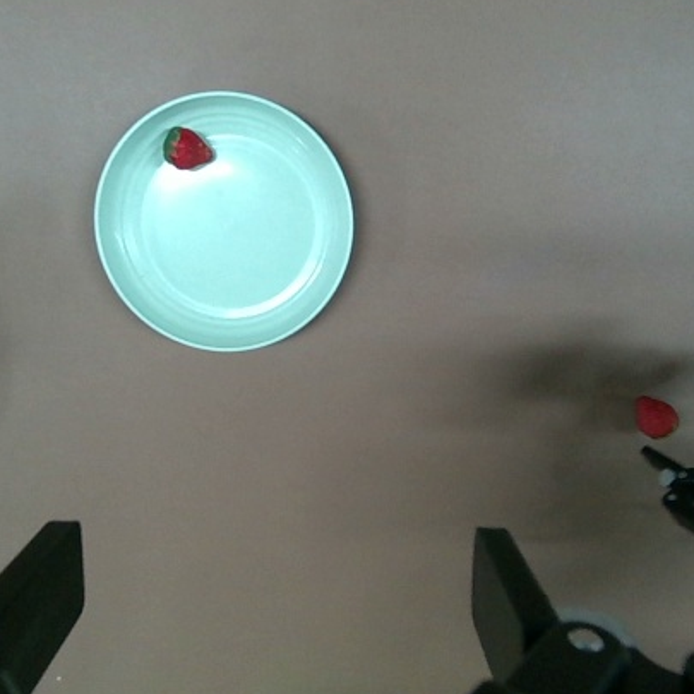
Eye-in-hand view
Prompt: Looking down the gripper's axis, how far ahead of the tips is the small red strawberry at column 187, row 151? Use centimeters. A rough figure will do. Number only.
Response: 34

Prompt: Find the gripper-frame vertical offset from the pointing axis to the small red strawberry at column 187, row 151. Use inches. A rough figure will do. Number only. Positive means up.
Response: 6

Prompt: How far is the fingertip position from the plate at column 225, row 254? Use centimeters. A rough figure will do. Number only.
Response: 39

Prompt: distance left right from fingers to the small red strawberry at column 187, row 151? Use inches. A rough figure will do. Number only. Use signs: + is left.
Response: 4

